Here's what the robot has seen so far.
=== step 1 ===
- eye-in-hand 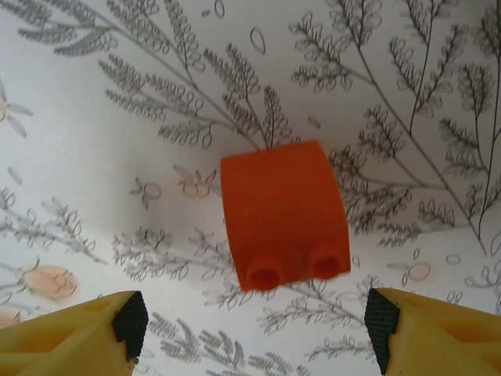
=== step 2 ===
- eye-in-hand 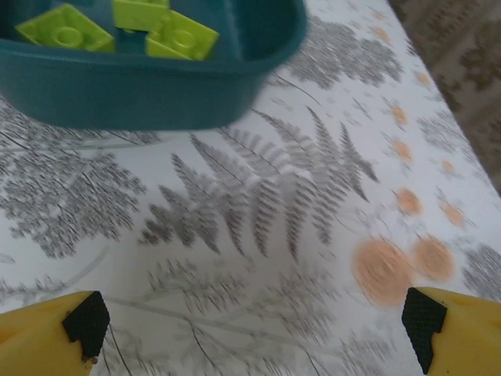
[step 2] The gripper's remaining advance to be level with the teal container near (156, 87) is 6.7 cm.
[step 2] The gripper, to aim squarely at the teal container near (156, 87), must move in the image up.
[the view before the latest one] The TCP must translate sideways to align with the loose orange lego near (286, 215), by 0.8 cm to the right.
